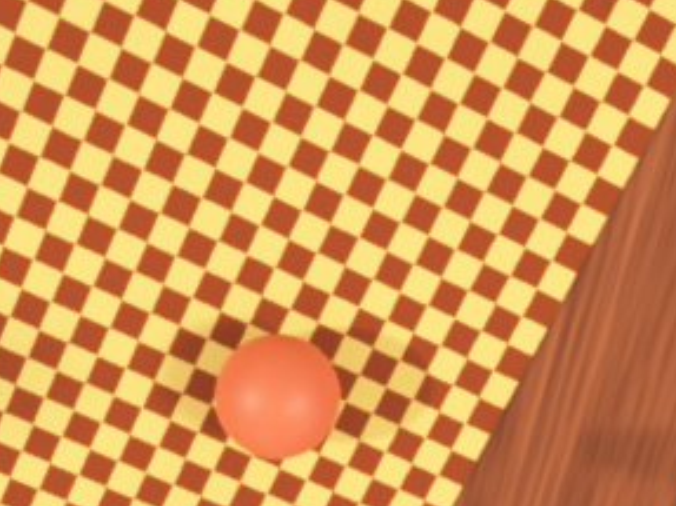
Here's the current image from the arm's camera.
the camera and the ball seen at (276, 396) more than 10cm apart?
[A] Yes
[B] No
A
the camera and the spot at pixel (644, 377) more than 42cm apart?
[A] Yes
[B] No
B
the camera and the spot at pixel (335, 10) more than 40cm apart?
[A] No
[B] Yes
A
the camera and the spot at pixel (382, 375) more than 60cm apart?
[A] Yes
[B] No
B
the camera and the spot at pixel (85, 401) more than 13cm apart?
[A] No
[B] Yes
B
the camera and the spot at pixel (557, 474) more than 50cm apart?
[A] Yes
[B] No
B
